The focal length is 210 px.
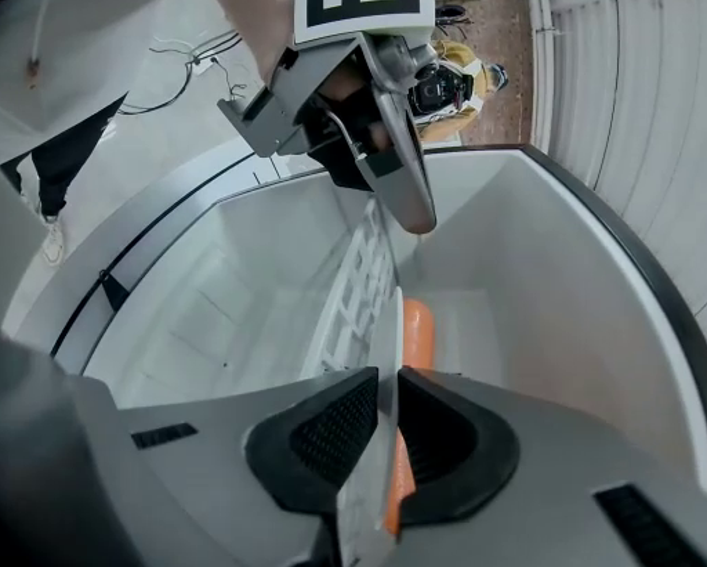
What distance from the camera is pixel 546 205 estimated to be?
10.9cm

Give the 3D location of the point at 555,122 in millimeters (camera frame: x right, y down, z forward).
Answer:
(2377, -1938, 1361)

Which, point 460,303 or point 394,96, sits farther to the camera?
point 460,303

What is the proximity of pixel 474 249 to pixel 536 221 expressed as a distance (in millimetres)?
110

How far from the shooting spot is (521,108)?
145.3 cm

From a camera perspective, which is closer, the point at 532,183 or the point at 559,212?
the point at 559,212

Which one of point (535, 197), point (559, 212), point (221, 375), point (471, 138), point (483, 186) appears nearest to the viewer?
point (559, 212)

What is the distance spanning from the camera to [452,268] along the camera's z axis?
0.271 metres

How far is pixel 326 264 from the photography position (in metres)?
0.314

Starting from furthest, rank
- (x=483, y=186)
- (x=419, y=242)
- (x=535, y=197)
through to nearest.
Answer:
1. (x=419, y=242)
2. (x=483, y=186)
3. (x=535, y=197)

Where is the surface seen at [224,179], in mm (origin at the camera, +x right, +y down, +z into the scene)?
(-261, -198, 360)

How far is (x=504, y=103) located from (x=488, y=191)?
2818 mm

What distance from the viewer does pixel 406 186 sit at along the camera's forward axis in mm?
124

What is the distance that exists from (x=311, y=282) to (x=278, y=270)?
6.2 centimetres

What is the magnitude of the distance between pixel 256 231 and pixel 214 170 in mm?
183

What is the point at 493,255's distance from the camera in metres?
0.224

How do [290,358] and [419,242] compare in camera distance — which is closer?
[419,242]

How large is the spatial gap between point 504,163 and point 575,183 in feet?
0.262

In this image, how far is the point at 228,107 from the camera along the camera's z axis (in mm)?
119

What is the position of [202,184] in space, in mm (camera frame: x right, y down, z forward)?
(-278, -169, 319)

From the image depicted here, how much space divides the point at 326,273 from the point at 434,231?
173mm

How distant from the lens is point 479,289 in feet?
0.920

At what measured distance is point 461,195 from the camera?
0.628ft
